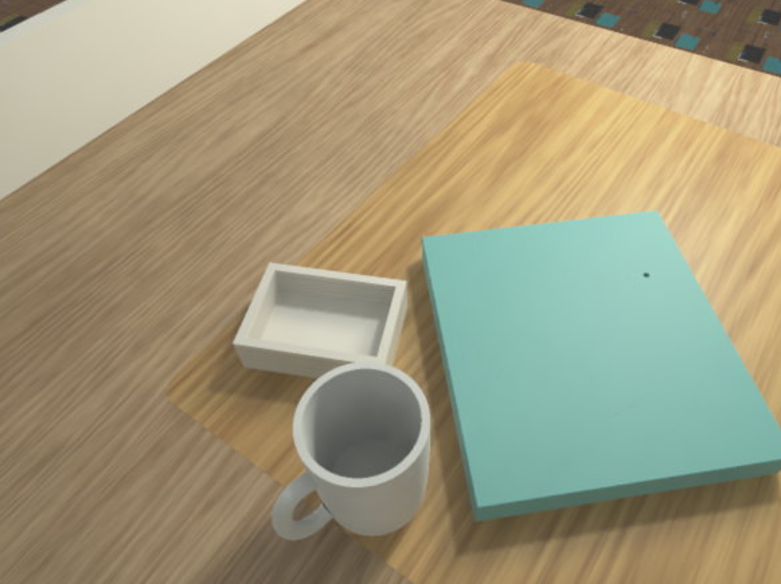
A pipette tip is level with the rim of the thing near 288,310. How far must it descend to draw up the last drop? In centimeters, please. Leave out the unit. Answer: 2.4
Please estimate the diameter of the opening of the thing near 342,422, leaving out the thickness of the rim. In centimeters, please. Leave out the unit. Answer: 6.2
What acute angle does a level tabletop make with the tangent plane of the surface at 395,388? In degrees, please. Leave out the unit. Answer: 90
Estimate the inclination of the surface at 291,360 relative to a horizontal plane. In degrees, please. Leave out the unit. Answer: 90
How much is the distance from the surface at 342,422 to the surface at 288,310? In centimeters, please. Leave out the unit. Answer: 12.6
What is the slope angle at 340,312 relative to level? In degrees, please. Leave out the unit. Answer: 0
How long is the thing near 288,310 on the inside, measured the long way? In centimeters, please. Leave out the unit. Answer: 9.3
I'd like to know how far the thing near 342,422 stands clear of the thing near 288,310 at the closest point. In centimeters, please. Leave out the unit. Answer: 3.4
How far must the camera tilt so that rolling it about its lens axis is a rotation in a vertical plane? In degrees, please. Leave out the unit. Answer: 51
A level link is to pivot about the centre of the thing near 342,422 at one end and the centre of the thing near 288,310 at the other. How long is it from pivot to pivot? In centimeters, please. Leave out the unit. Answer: 12.1
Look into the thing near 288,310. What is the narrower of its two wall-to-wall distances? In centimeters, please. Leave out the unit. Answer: 6.2
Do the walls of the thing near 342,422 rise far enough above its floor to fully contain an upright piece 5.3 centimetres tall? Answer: yes
